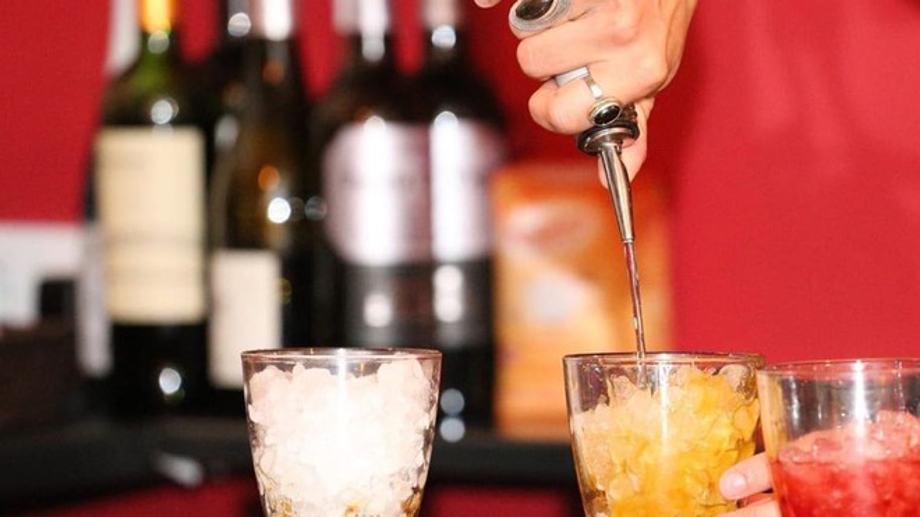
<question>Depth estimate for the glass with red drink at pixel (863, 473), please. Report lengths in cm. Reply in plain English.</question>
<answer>The camera is 91 centimeters from the glass with red drink at pixel (863, 473).</answer>
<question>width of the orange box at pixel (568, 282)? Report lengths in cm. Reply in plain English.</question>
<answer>That'd be about 12 centimeters.</answer>
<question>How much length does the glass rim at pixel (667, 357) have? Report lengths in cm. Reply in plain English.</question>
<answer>Approximately 8 centimeters.</answer>
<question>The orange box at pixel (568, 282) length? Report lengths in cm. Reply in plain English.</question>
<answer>It's 19 centimeters long.</answer>
